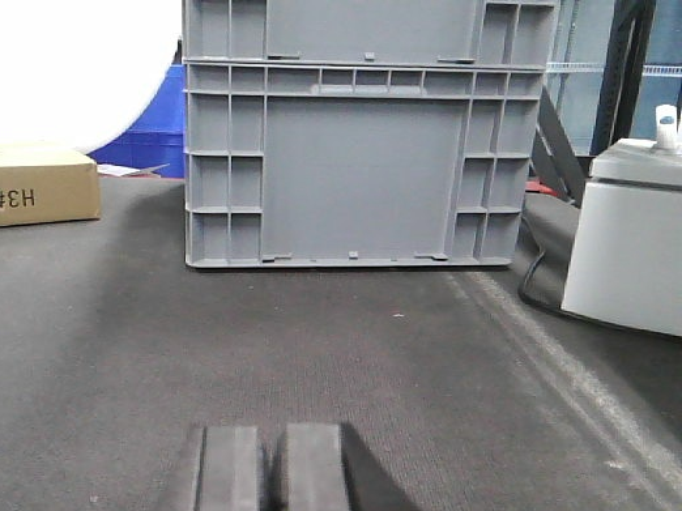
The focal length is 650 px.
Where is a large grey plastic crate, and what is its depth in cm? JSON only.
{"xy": [362, 131], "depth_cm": 72.1}
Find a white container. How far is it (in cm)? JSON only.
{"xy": [630, 235], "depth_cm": 58.4}
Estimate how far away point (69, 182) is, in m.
0.948
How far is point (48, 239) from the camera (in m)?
0.872
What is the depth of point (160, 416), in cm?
45.6
